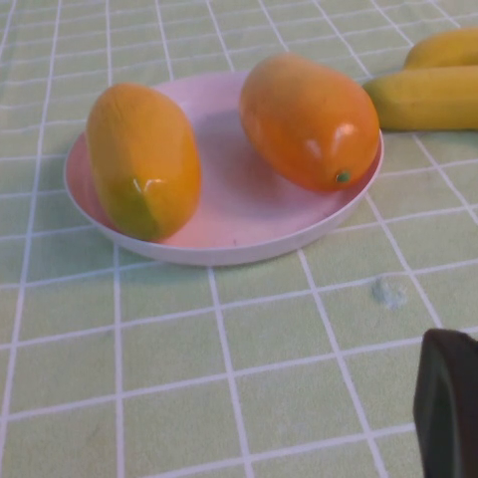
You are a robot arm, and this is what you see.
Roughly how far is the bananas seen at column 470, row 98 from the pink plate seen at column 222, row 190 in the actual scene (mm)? roughly 165 millimetres
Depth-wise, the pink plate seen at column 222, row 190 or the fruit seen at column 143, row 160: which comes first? The fruit, by the look of it.
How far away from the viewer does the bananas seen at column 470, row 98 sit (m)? Around 0.379 metres.
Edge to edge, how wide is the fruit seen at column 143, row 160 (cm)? About 5.6 centimetres.
